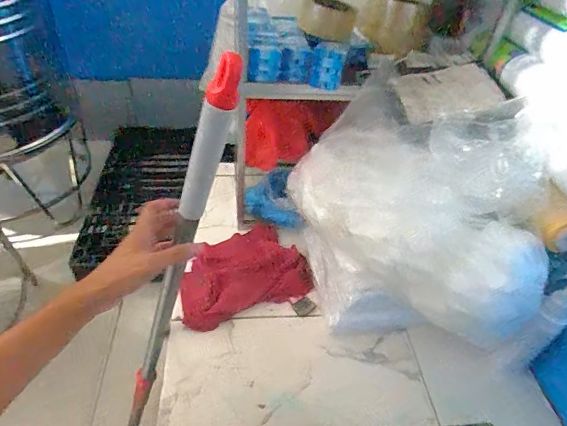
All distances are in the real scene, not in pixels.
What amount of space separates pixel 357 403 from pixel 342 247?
0.235m

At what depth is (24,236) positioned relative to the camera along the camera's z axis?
188.5 centimetres

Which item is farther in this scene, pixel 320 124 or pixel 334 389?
pixel 320 124

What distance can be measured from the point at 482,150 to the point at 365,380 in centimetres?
38.5

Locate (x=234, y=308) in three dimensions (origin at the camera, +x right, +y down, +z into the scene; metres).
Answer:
(-0.087, 0.169, 0.699)

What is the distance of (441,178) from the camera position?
479mm

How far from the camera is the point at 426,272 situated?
49.9 cm

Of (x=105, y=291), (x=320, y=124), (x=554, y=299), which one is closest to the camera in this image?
(x=105, y=291)

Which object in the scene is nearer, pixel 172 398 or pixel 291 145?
pixel 172 398

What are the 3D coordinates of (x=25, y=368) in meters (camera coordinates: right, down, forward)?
(-0.252, 0.151, 0.385)

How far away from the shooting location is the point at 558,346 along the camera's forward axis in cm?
58.7

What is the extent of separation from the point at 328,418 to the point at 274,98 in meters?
0.505

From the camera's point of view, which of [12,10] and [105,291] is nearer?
[105,291]

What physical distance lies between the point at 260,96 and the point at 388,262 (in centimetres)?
34.2

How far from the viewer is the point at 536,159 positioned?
447 millimetres

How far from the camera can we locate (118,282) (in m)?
0.418

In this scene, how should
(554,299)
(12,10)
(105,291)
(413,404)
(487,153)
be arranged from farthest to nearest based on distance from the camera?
(12,10), (413,404), (554,299), (487,153), (105,291)

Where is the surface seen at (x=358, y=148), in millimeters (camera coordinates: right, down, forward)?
(105, -91, 557)

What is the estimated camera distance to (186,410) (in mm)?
573

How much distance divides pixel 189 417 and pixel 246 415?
81 mm

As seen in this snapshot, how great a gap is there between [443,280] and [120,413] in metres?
1.591

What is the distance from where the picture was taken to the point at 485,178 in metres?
0.459

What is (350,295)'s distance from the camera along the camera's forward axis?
620 mm
